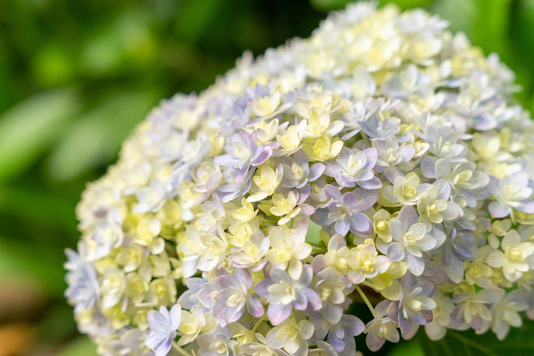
(1) Tell me the distance between the green leaf near 19,138 and the pale purple floret near 347,211. Answer in a sentence.
Solution: The segment joining the green leaf near 19,138 and the pale purple floret near 347,211 has a length of 11.2 inches.
(2) Estimate the camera's range to the pale purple floret near 347,211. Answer in a sentence.
Solution: Measured from the camera, the pale purple floret near 347,211 is 6.2 inches away.
(3) the spot at pixel 249,18 further than 22 inches from cam
Answer yes or no.
Solution: no
(4) What's the depth of the green leaf near 19,138 in this frame? Answer in a sentence.
Solution: The camera is separated from the green leaf near 19,138 by 14.6 inches.
(5) Is the spot at pixel 255,2 more distant from the camera than 30 inches? Answer yes or no.
Solution: no
(6) Now determine: the spot at pixel 233,27 or the spot at pixel 124,262, which is farther from the camera? Answer in a sentence.
Solution: When the spot at pixel 233,27 and the spot at pixel 124,262 are compared by camera distance, the farther is the spot at pixel 233,27.
